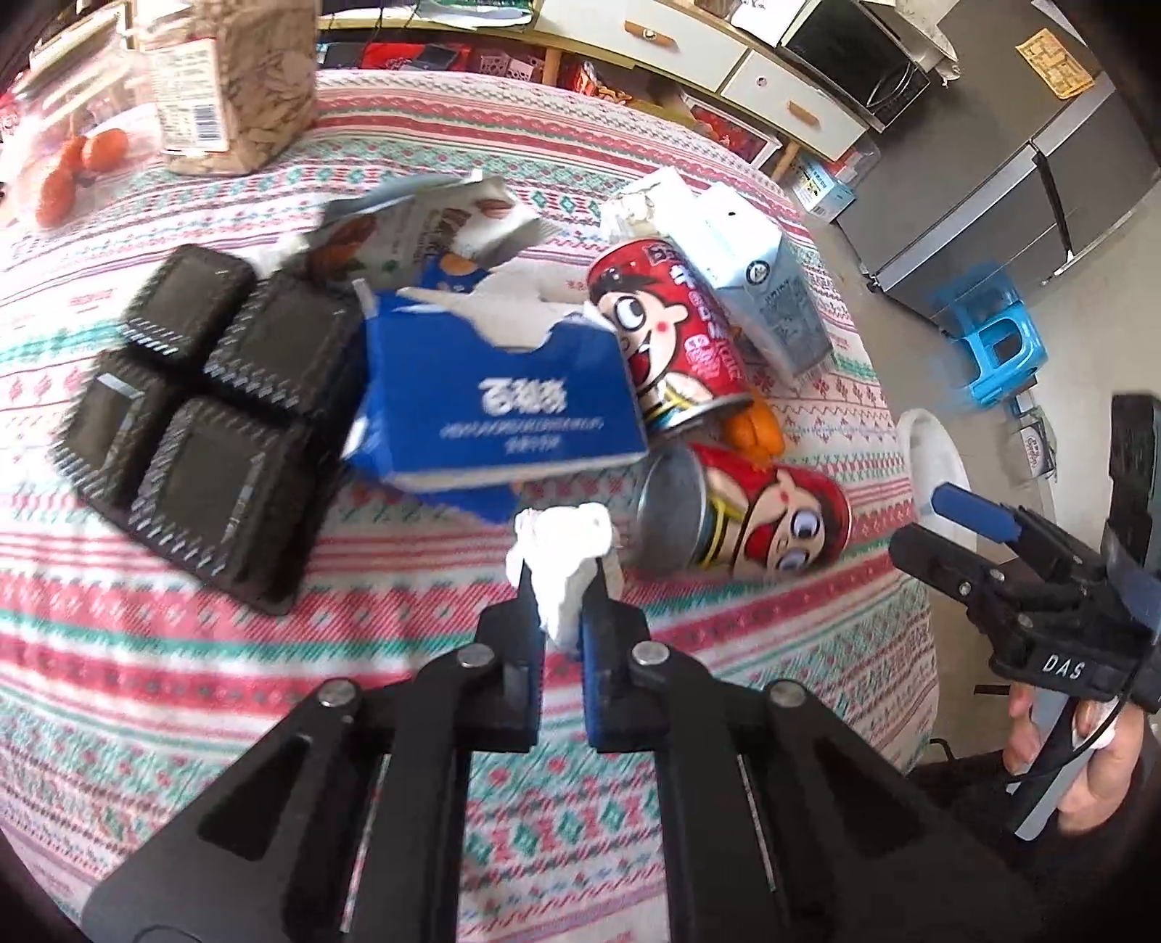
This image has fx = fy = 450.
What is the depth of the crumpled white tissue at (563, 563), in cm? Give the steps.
Real span ≈ 3.8 cm
Endpoints: (558, 506), (571, 654)
Span in pixels = √((571 - 558)² + (654 - 506)²) = 149 px
Distance from the camera = focal length · real span / span in pixels = 450 · 3.8 / 149 = 11.5 cm
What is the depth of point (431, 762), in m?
0.049
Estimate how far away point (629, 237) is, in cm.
19.2
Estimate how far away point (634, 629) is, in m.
0.088
